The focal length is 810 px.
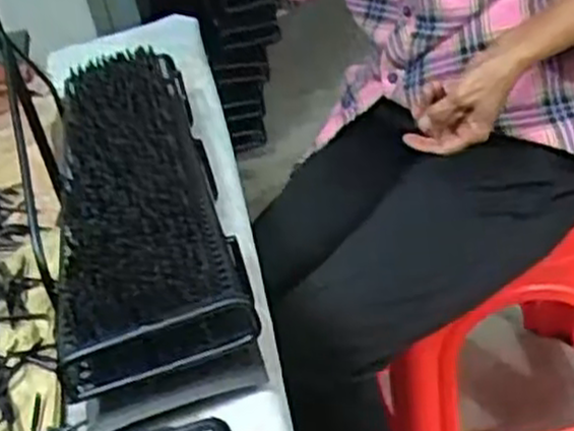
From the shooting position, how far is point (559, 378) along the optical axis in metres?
1.420

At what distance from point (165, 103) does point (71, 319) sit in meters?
0.385

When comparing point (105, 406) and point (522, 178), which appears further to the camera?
point (522, 178)

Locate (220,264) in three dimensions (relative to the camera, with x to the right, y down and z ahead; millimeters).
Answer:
(-52, 39, 640)

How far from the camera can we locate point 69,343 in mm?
595

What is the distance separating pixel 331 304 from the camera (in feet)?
2.874

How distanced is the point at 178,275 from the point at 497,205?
0.430 meters

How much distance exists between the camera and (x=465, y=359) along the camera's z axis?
1.484m

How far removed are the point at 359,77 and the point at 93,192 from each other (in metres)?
0.449

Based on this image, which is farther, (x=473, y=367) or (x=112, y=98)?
(x=473, y=367)

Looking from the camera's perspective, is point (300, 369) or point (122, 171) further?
point (300, 369)

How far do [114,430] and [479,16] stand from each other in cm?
61.3

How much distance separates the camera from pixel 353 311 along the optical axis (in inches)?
34.68

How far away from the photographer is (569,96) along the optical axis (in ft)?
2.994

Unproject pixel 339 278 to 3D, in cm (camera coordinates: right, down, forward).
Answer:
(5.7, 6.7, 87.8)

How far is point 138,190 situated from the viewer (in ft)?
2.373

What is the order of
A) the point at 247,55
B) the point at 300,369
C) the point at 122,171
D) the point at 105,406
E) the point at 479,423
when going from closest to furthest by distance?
the point at 105,406, the point at 122,171, the point at 300,369, the point at 479,423, the point at 247,55

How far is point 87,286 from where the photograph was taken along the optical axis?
0.616m

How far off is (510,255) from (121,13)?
1701mm

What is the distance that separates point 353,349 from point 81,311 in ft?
1.227

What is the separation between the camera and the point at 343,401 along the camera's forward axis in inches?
36.13

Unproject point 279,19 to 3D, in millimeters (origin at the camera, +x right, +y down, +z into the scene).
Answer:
(-19, -523, 2178)

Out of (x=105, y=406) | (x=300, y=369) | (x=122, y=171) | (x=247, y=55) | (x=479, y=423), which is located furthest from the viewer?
(x=247, y=55)
